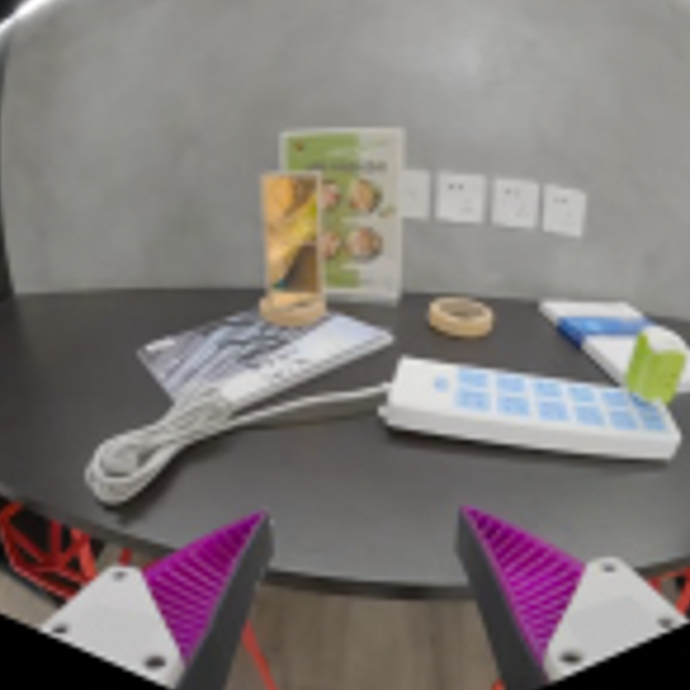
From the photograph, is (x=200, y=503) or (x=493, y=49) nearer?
(x=200, y=503)

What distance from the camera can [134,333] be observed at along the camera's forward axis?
632 mm

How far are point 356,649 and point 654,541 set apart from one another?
3.744 feet

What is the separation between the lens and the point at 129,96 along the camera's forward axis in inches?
26.40

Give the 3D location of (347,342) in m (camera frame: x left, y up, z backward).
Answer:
(-0.003, 0.004, -0.567)

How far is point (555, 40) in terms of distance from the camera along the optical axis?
53.0 cm

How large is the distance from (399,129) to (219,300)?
44.7 centimetres

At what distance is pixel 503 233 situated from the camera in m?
0.709

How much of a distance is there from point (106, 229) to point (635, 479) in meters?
1.039

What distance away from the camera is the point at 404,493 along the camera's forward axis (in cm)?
32.8

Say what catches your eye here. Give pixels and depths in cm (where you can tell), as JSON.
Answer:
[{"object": "pale grey wall", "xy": [158, 111], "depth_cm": 68.3}, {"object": "card", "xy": [337, 215], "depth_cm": 69.1}, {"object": "white cable", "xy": [186, 422]}, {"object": "flat booklet", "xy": [262, 352], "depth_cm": 54.3}, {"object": "white power strip", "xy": [522, 404], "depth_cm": 38.4}, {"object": "green sticky note", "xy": [659, 366], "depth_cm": 33.2}]

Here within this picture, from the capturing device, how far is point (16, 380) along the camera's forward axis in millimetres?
489

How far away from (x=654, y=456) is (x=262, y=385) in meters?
0.446

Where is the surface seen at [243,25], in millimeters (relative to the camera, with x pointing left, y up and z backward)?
(200, 615, -596)

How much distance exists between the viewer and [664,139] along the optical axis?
1.843ft

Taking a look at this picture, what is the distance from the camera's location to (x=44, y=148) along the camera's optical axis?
0.729 meters

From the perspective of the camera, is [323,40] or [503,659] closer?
[503,659]

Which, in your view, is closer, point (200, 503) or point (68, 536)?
point (200, 503)
